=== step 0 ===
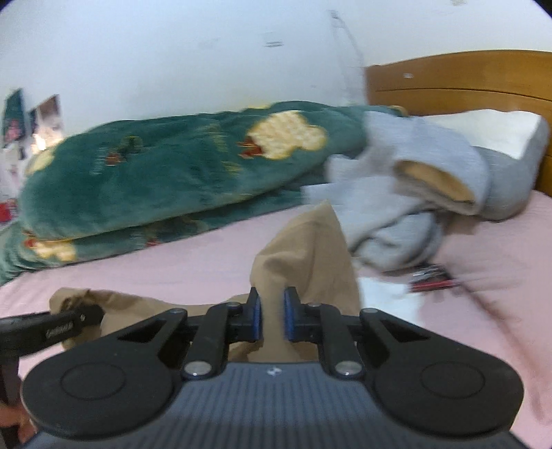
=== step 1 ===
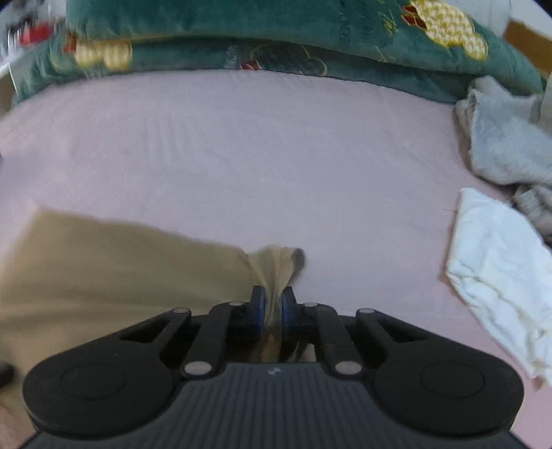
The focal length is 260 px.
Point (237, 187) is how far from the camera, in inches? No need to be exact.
10 inches.

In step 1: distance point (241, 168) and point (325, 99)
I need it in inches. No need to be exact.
10 inches.

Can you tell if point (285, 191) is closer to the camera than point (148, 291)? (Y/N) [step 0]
N.

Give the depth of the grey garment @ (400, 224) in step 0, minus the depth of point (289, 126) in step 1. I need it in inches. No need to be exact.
3 inches.

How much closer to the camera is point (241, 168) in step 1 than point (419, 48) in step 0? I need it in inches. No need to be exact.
18 inches.

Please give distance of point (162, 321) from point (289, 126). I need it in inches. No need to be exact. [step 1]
12 inches.

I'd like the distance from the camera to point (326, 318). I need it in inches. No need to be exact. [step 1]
3 inches.

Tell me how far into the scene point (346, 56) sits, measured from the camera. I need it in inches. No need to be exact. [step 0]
46 inches.

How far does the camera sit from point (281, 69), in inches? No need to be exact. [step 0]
46 inches.

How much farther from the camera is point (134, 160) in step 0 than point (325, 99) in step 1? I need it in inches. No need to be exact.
12 inches.

